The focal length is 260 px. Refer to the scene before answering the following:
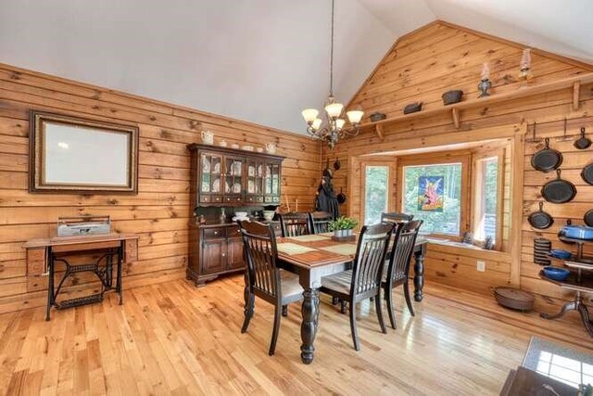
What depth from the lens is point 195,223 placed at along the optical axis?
11.8 ft

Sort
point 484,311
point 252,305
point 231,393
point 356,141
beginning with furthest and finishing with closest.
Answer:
point 356,141
point 484,311
point 252,305
point 231,393

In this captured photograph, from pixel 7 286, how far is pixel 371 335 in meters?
3.59

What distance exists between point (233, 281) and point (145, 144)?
2147mm

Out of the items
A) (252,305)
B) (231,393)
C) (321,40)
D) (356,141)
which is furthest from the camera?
(356,141)

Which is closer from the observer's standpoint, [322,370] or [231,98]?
[322,370]

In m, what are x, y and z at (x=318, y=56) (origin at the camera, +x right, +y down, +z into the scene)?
(0.32, -2.10, 3.90)

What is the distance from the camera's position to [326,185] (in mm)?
4730

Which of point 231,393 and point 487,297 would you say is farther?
point 487,297

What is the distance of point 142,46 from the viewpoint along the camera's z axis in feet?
9.44

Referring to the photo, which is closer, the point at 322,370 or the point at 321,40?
the point at 322,370

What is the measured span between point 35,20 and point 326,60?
3.31 m

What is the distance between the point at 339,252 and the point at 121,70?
3.12 metres

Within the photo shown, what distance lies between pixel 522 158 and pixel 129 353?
4.26 metres

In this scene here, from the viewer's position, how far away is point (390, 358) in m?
2.01

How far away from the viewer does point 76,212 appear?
2.95m

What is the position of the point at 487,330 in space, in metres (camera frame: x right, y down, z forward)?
(1.77, 1.22, 2.43)

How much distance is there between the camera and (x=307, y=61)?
3887 mm

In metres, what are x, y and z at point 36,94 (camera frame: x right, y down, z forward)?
(-2.68, -1.07, 2.71)

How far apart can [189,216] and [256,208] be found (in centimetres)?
111

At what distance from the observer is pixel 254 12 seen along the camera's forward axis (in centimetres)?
300

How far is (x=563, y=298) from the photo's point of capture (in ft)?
8.95

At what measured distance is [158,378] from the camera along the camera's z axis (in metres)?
1.76
